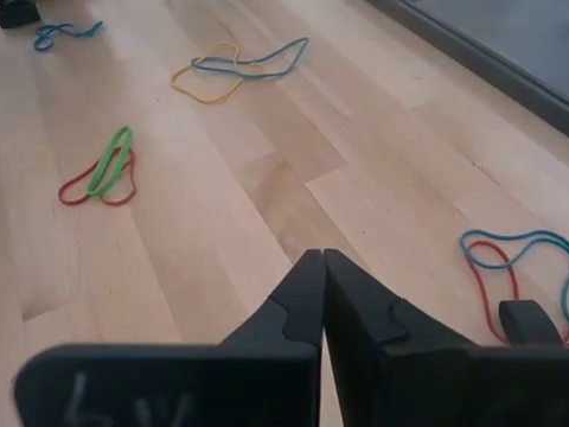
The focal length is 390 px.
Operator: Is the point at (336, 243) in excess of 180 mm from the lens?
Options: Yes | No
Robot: Yes
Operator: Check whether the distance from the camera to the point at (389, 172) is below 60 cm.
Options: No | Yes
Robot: Yes
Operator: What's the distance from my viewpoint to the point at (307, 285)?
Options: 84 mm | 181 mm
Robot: 84 mm
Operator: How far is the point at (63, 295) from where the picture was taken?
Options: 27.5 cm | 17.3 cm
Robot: 27.5 cm
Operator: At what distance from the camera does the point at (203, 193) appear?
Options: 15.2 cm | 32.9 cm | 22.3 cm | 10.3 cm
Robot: 32.9 cm
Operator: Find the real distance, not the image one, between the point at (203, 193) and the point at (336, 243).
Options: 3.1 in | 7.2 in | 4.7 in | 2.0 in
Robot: 4.7 in
